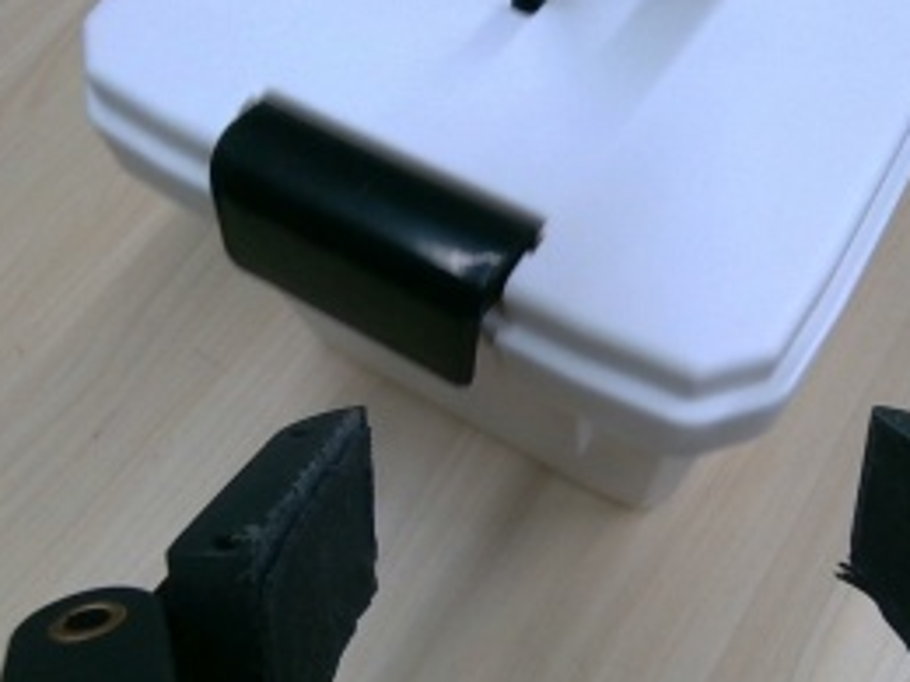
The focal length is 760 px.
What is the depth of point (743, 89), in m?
0.156
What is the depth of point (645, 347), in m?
0.140
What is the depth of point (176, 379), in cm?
29.9
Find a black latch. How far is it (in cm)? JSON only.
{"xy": [372, 236], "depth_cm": 14.5}
